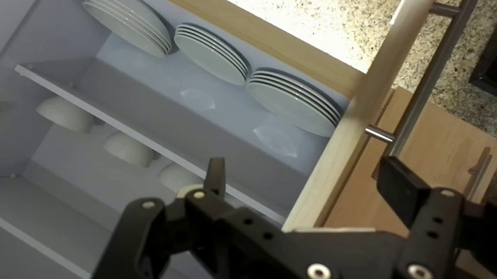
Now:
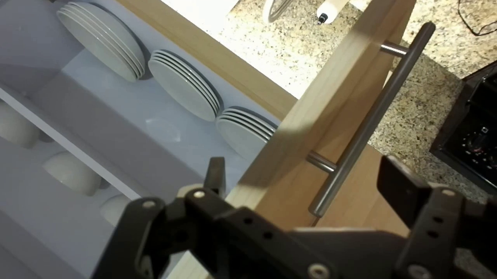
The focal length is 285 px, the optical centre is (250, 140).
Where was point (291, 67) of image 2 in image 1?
[313, 15]
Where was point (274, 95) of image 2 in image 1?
[299, 51]
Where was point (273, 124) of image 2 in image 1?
[302, 81]
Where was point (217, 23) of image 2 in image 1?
out of view
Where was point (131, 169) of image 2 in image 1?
[176, 139]
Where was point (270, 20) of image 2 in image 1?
out of view
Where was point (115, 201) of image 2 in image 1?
[170, 169]
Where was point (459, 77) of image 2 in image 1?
out of view
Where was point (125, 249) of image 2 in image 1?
on the gripper
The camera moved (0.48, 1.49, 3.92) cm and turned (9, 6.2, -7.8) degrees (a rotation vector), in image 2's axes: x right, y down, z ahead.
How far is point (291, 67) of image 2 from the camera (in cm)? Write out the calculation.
Same point in image 1: (313, 15)
Lens distortion: small
Corrected for the turn = (313, 15) rotated by (-9, -6.2, 7.8) degrees = (291, 74)
Parallax in y = 74 − 67 = 7 px, too small to triangulate
Estimated depth ≈ 95.1 cm
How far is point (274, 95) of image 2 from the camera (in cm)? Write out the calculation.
Same point in image 1: (299, 51)
Lens distortion: small
Corrected for the turn = (299, 51) rotated by (-9, -6.2, 7.8) degrees = (275, 104)
Parallax in y = 104 − 95 = 9 px, too small to triangulate
Estimated depth ≈ 61.4 cm
